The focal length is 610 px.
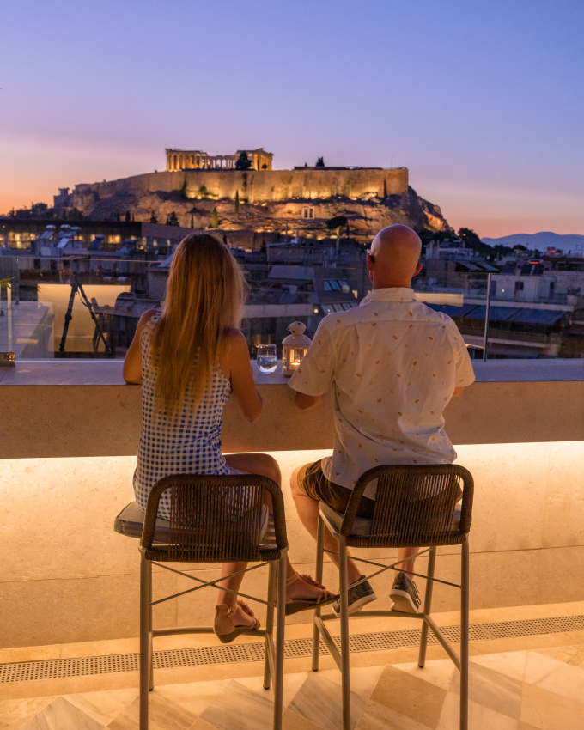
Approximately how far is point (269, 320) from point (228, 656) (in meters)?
1.20

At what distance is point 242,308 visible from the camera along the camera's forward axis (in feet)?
5.25

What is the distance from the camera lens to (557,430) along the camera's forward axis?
2152 mm

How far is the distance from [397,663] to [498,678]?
322 mm

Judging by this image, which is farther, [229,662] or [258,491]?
[229,662]

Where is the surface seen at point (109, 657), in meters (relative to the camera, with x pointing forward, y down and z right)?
(2.02, 0.96, -0.60)

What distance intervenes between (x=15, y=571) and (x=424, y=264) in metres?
1.74

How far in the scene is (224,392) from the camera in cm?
152

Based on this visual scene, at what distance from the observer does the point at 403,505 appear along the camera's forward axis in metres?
1.45

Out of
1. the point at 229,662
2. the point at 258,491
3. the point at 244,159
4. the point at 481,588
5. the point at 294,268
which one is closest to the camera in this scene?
the point at 258,491

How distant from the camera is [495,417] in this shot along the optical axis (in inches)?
81.7

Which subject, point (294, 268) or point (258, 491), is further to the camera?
point (294, 268)

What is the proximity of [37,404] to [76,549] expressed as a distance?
0.58m

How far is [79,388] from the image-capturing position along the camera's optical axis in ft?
5.99

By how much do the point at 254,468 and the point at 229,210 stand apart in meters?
60.4

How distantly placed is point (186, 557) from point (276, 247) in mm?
2388

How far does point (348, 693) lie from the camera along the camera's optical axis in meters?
1.59

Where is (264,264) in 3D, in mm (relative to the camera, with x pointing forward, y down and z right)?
(2816, -463, -124)

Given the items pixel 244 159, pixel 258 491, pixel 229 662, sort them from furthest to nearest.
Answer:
pixel 244 159 > pixel 229 662 > pixel 258 491

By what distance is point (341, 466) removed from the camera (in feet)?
5.41

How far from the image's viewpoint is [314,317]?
7.69ft

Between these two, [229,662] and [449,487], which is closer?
[449,487]

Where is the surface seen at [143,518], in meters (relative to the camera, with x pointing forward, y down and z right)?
(1.50, 0.38, -0.36)
